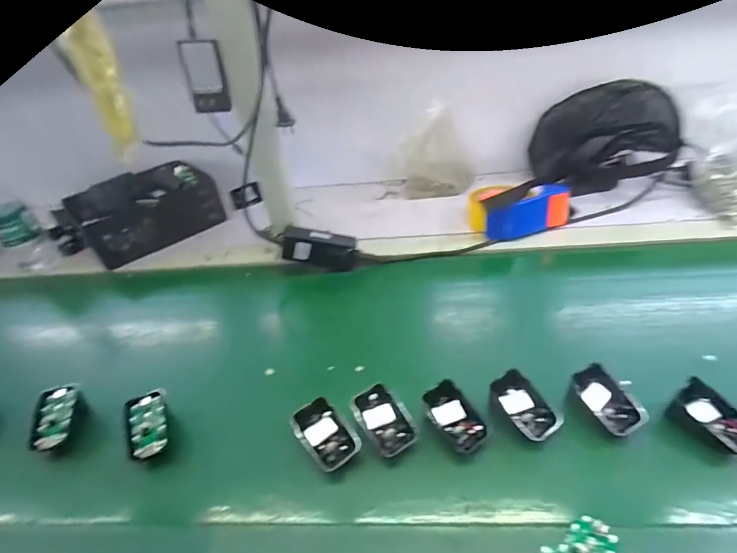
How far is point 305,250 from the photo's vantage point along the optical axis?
2.040ft

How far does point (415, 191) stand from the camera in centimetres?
84.3

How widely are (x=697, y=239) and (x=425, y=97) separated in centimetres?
51.6

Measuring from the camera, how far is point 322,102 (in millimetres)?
612

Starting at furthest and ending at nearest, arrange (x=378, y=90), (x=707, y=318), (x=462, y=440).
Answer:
(x=378, y=90), (x=707, y=318), (x=462, y=440)

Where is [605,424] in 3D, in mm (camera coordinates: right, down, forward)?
(234, 146, 394)

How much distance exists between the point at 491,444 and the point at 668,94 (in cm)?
66.8

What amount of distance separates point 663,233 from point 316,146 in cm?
59.8

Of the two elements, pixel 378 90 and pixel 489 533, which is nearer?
pixel 489 533

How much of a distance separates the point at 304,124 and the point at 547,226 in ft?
1.409

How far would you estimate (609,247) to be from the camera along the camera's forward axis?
0.708 m

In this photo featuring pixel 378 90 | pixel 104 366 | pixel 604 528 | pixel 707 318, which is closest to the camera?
pixel 604 528

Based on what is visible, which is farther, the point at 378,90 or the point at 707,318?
the point at 378,90

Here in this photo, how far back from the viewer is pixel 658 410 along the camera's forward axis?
42.1 cm

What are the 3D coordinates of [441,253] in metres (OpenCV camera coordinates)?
(0.126, -0.039, 0.691)

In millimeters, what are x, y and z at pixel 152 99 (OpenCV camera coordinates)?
(-442, -363, 818)

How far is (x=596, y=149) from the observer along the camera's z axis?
31.58 inches

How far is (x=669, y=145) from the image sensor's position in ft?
2.284

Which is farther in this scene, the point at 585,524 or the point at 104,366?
the point at 104,366

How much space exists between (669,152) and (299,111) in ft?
2.083

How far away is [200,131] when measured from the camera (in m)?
0.944

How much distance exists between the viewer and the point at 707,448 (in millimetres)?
392

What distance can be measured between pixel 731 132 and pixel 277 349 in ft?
2.793
